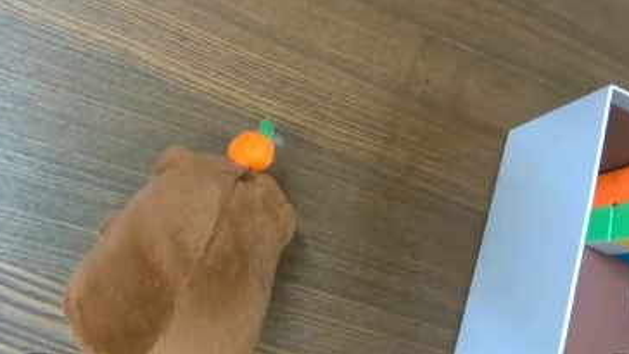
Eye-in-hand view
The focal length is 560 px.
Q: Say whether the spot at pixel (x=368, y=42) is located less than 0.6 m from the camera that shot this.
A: yep
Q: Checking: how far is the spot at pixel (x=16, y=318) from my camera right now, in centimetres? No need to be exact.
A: about 27 cm
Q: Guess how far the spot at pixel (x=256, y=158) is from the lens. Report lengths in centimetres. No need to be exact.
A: about 28 cm
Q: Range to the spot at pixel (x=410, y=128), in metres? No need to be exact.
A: about 0.35 m
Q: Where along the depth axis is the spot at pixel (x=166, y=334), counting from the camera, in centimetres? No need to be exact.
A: about 22 cm
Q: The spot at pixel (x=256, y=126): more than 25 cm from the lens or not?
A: yep
